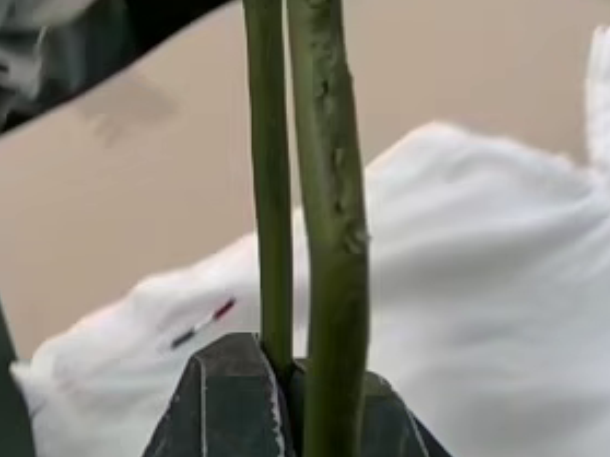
Input: I'd like the distance from the camera to the spot at (47, 280).
Output: 47.7 centimetres
Input: From where this photo was taken, how far away is the spot at (151, 453)?
Output: 7.1 centimetres
Input: Depth to the spot at (208, 379), please.
Output: 7.7 centimetres
Input: Which one is more distant from the lens: the spot at (280, 425) or the spot at (431, 116)?
Output: the spot at (431, 116)
Input: How far away from the viewer does the spot at (361, 331) sit?
Output: 6.3 centimetres
Input: The spot at (202, 455) is how far from the camera?
Output: 6.7 centimetres
